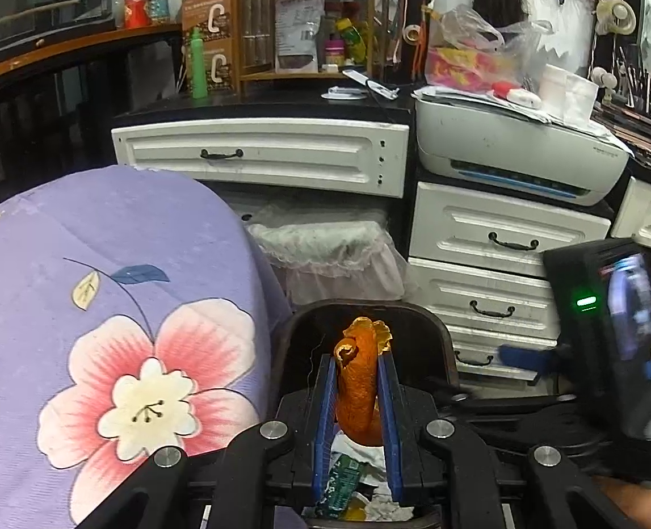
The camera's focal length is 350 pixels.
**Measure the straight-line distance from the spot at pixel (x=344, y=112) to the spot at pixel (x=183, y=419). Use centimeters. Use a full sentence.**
The estimated distance from the spot at pixel (x=183, y=419) to the spot at pixel (x=344, y=112) is 58.8 cm.

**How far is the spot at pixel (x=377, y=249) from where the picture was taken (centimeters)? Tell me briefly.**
The depth of the spot at pixel (x=377, y=249) is 71.2 cm.

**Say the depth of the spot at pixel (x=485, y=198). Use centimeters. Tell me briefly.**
The spot at pixel (x=485, y=198) sits 60.5 cm from the camera.

